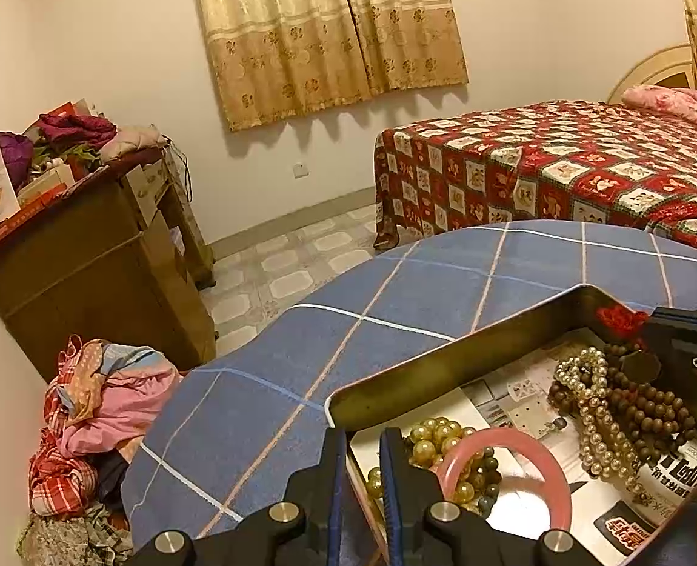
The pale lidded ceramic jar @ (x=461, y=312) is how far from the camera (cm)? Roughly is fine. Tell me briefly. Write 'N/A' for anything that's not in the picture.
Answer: N/A
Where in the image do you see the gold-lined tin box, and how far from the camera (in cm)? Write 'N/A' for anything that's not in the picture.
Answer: (x=451, y=349), 21 cm
